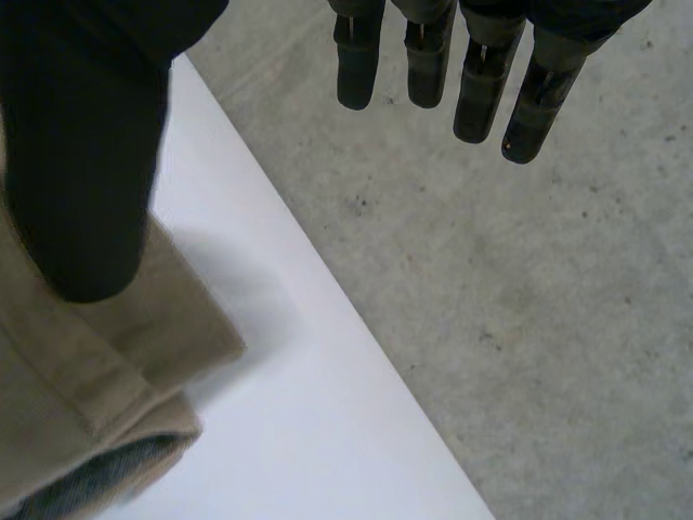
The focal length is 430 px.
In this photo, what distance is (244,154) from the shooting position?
49.1 centimetres

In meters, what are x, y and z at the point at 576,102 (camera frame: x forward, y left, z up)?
(0.442, -0.244, 0.161)

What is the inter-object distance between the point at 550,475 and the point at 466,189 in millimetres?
329

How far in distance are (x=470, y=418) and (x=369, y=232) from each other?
0.24 meters

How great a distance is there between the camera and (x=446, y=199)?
474 millimetres

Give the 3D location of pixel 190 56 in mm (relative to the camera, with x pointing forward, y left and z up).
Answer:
(527, 190, 248)

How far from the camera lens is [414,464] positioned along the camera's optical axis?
0.36 meters

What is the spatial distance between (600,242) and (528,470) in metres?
0.26

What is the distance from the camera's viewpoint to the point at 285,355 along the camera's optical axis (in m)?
0.29

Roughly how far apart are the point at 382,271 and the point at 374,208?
7.3 centimetres

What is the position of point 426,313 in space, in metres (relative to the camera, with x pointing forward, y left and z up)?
(0.484, -0.095, -0.065)

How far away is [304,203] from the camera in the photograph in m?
0.51

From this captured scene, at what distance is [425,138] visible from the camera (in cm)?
47.6

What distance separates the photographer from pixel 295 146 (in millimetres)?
506

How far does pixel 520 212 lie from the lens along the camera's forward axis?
458 millimetres

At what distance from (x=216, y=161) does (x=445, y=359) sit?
1.065ft

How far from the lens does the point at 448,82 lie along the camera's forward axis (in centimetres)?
46.6

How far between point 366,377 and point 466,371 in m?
0.15
